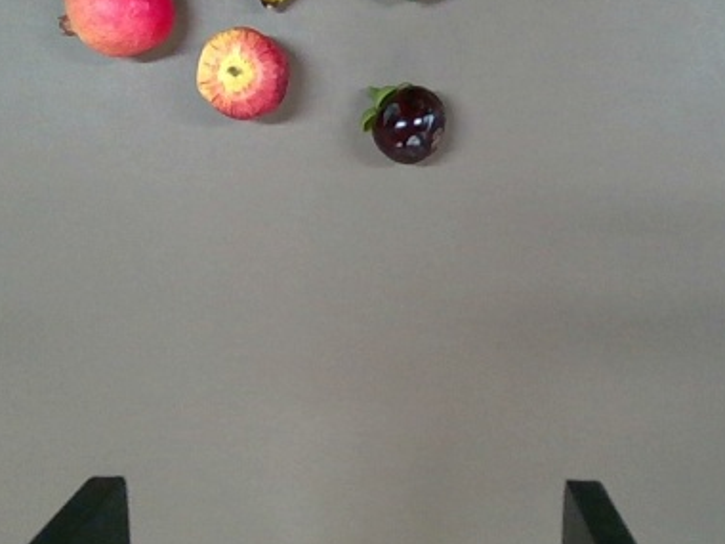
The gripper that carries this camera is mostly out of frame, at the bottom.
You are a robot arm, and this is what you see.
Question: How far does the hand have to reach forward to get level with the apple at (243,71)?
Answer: 40.4 centimeters

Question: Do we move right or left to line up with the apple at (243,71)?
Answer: Left

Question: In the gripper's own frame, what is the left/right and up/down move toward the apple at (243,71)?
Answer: Left by 10.2 centimeters and up by 15.3 centimeters

